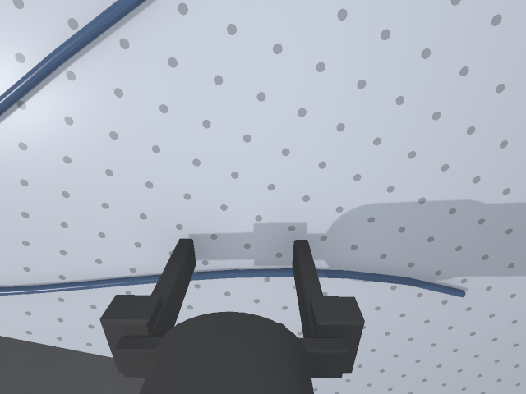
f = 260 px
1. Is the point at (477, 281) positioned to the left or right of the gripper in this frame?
It's right for the point at (477, 281).
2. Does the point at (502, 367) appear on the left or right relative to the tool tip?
Right, I think.
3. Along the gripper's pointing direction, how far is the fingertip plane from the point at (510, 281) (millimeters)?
7 mm more.
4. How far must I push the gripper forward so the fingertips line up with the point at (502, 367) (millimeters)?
The point at (502, 367) is 8 mm ahead.
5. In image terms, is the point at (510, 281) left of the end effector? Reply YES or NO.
NO
